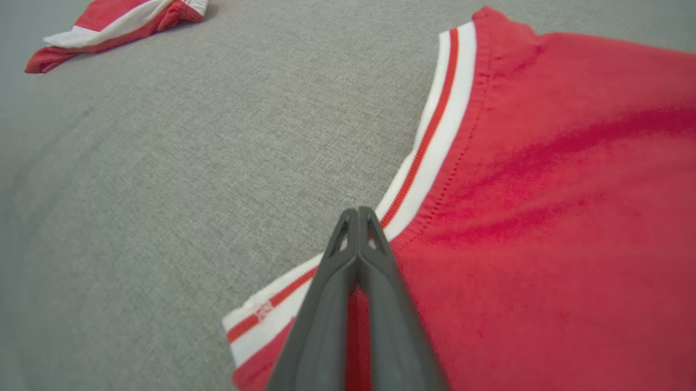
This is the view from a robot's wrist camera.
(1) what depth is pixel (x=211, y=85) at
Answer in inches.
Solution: Its depth is about 7.3 inches.
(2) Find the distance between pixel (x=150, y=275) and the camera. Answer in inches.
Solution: Maybe 4.7 inches.
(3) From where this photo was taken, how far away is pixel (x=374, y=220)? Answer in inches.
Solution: Depth: 3.7 inches.
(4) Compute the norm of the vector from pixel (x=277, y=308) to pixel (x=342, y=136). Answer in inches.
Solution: About 3.3 inches.
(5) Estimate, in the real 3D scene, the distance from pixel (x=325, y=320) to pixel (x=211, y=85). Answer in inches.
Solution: Close to 7.3 inches.
